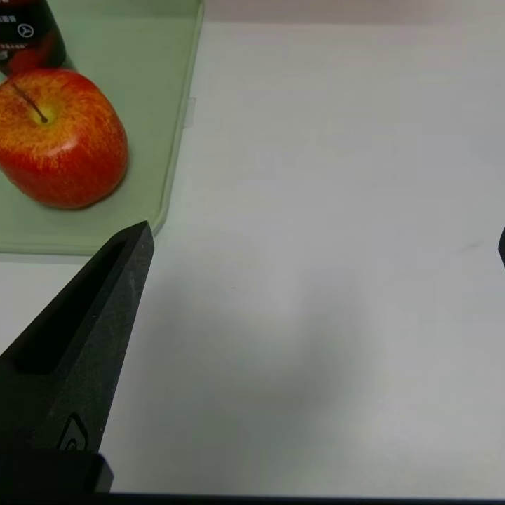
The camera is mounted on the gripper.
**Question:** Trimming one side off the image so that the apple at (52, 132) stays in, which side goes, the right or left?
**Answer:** right

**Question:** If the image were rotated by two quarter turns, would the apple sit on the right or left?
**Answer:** right

